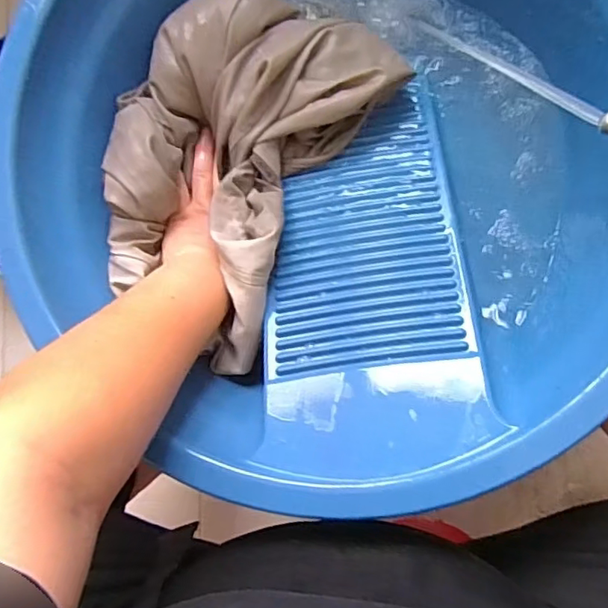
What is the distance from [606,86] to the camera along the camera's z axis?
1.276 feet

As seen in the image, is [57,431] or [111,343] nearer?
[57,431]

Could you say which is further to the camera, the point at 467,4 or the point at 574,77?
the point at 467,4

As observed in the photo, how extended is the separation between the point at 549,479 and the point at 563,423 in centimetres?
44.5

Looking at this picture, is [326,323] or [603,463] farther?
[603,463]

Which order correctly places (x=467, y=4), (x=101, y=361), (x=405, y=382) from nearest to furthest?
(x=101, y=361)
(x=405, y=382)
(x=467, y=4)

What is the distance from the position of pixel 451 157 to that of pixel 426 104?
0.171ft

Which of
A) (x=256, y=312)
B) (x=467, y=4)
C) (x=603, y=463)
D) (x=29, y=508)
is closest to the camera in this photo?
(x=29, y=508)

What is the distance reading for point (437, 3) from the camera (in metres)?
0.47

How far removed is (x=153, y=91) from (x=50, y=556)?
0.35 m

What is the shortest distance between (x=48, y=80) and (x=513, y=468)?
1.401 ft

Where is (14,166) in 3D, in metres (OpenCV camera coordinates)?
(-0.202, -0.098, 0.420)

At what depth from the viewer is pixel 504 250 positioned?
450 millimetres

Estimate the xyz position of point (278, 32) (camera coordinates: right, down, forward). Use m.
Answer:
(-0.016, -0.216, 0.442)

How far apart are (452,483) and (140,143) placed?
1.094 feet

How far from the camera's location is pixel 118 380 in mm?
302

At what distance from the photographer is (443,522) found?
71.1 cm

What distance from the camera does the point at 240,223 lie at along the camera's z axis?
0.44m

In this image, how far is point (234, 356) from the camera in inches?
17.45

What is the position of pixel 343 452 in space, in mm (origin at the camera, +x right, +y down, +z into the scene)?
(29, 97, 357)

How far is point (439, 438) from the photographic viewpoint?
0.34 metres

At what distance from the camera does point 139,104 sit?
45.3 cm

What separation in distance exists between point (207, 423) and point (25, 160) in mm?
232
